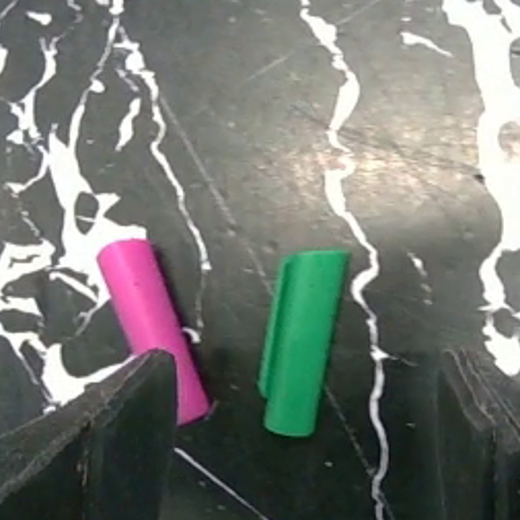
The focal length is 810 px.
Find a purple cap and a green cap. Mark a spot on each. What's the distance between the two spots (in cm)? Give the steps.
Purple cap: pixel (130, 268), depth: about 17.4 cm
Green cap: pixel (299, 333), depth: about 17.5 cm
Offset in the image plane: about 3.9 cm
Depth offset = 17.5 - 17.4 = 0.1 cm
Distance = sqrt(offset in the image plane^2 + depth offset^2) = sqrt(3.9^2 + 0.1^2) = 3.9 cm
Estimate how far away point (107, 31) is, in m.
0.185
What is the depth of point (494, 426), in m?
0.102
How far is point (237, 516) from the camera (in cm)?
18.8
